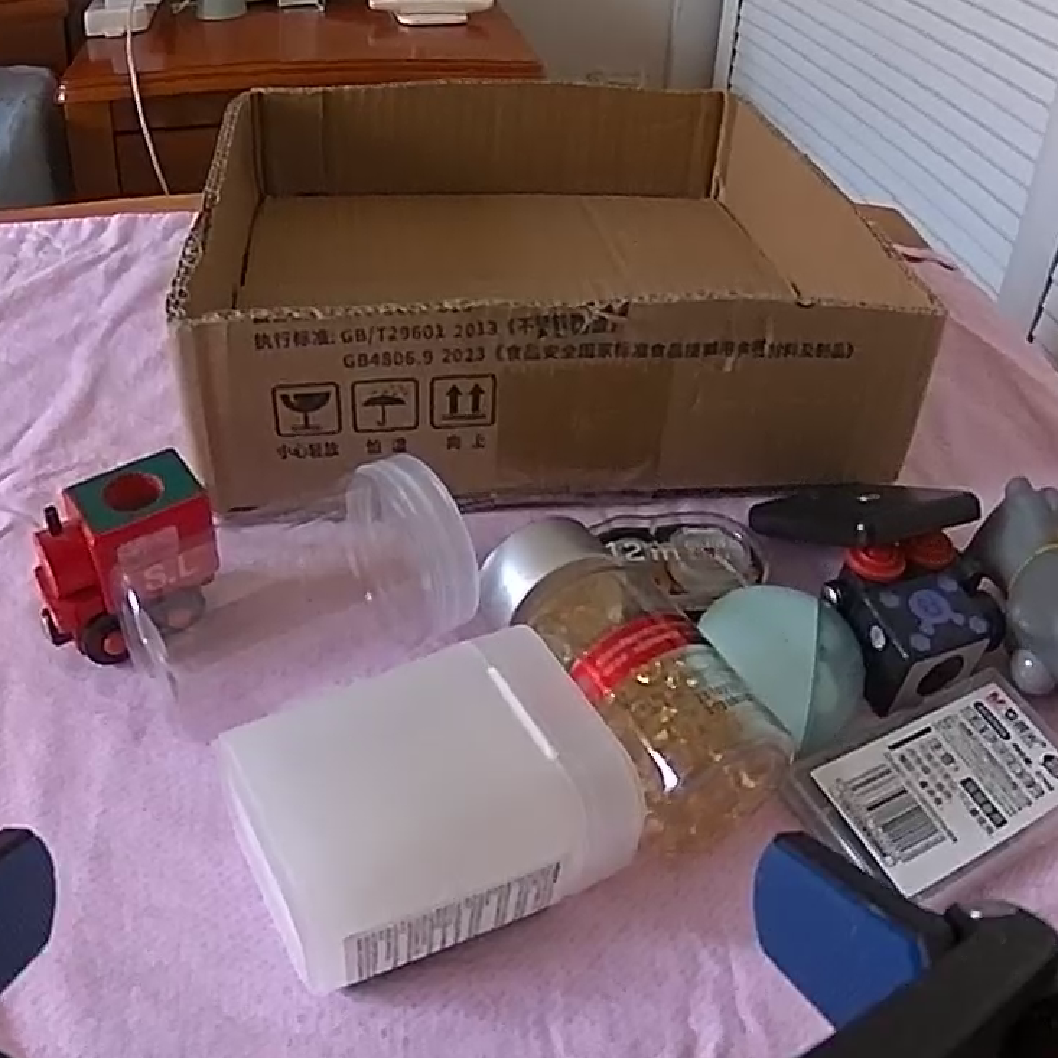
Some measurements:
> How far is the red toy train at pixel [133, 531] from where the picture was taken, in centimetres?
28.0
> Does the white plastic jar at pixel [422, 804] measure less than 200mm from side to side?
yes
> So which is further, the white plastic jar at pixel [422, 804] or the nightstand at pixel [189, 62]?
nightstand
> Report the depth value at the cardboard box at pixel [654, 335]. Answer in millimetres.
311
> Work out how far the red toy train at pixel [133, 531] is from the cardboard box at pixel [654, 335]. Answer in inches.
6.4
